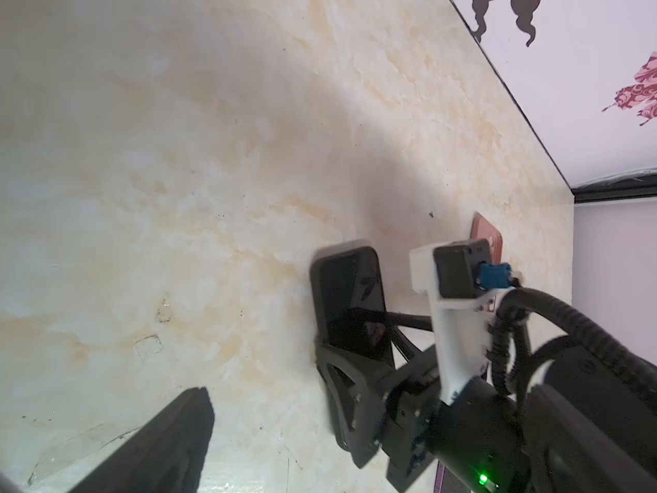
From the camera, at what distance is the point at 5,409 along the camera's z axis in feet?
0.609

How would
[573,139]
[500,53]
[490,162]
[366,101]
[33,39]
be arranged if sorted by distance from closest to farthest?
[33,39]
[366,101]
[490,162]
[500,53]
[573,139]

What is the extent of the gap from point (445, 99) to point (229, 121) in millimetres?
305

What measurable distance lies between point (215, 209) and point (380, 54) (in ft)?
0.787

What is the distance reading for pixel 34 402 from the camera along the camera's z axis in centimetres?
19.1

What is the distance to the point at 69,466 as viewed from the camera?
0.658 feet

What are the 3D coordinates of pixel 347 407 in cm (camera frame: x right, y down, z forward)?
(1.5, 10.7, 26.1)

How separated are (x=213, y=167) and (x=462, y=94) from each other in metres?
0.378

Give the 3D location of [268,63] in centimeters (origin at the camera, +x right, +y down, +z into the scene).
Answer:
(-4.7, -13.7, 26.9)

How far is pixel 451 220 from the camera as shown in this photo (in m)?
0.434

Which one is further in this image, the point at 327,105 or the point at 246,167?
the point at 327,105

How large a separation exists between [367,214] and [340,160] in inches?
2.26

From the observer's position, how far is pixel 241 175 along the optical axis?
25.6 centimetres

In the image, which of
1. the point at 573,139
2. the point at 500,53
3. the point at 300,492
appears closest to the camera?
the point at 300,492

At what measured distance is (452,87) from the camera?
443 millimetres

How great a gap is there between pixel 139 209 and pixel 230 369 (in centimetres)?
11.3

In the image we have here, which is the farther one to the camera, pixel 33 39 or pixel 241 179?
pixel 241 179

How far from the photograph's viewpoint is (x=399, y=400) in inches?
8.55

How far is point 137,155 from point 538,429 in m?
0.231

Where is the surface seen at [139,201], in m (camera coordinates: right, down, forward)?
(-0.110, -0.026, 0.217)

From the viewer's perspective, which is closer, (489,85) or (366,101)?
(366,101)

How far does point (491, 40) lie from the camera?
20.80 inches

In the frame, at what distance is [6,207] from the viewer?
18.3 centimetres
